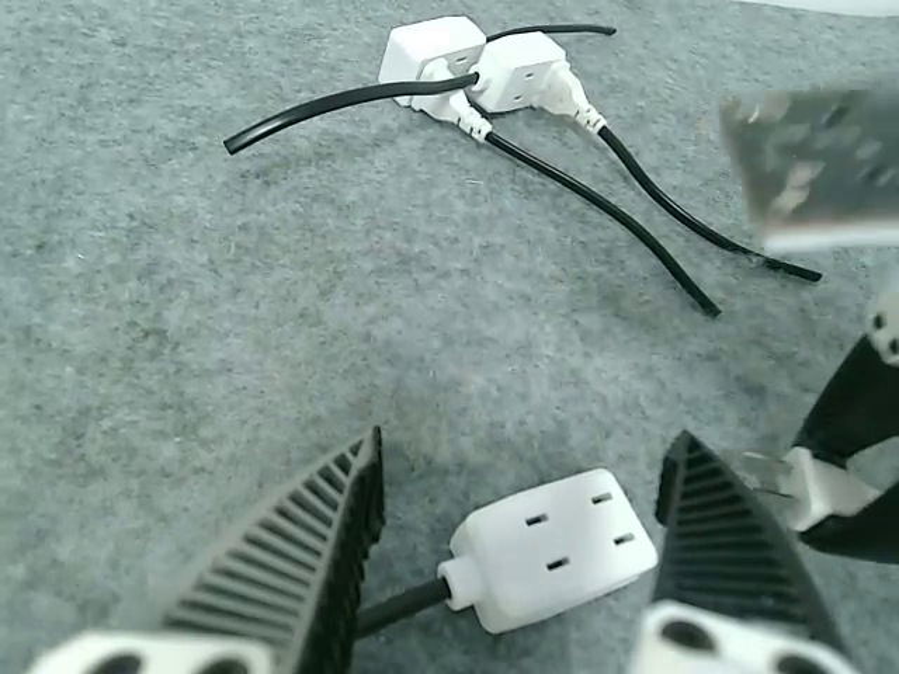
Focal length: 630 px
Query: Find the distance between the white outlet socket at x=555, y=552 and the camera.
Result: 16.4 centimeters
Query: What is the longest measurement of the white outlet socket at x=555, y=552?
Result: 5.9 centimeters
